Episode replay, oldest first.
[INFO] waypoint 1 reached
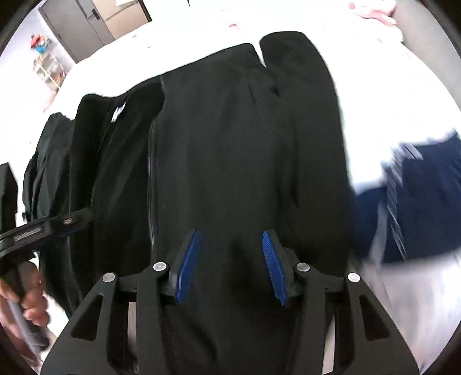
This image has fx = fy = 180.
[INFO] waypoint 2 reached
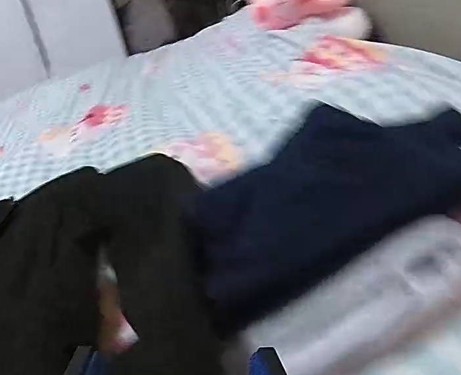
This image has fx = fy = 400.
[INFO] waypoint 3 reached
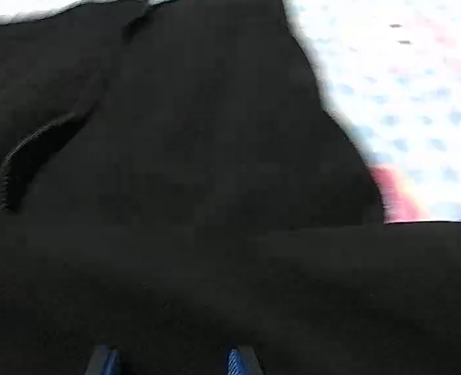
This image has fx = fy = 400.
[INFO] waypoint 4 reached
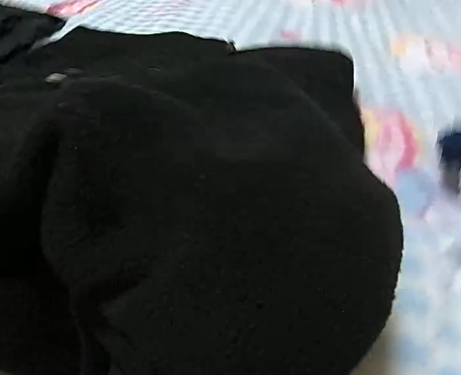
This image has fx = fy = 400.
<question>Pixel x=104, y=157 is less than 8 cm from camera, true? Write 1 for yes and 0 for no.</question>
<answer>0</answer>
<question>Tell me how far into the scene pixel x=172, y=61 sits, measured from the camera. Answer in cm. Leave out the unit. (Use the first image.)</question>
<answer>47.4</answer>
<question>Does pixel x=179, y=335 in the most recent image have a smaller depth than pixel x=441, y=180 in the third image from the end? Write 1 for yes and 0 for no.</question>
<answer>1</answer>
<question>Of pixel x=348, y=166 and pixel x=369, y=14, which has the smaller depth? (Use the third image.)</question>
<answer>pixel x=348, y=166</answer>
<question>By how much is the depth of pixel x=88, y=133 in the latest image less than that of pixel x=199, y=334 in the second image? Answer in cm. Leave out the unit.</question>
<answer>9.9</answer>
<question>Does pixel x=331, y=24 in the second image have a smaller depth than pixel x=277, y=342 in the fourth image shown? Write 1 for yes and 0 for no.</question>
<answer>0</answer>
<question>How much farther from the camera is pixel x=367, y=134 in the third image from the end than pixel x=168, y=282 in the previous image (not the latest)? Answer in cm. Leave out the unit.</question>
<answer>11.1</answer>
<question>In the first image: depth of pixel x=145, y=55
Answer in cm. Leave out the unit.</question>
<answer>51.5</answer>
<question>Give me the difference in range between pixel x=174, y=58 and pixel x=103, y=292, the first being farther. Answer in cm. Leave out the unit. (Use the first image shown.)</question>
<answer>42.9</answer>
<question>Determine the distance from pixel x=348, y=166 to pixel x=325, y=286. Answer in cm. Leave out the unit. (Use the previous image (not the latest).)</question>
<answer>9.5</answer>
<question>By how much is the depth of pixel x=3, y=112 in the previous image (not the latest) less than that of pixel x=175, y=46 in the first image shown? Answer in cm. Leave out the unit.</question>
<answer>25.2</answer>
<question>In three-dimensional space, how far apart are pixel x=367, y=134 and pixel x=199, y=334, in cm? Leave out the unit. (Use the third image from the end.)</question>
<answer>15.9</answer>
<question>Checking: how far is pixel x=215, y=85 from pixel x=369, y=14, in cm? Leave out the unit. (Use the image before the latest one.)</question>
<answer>28.9</answer>
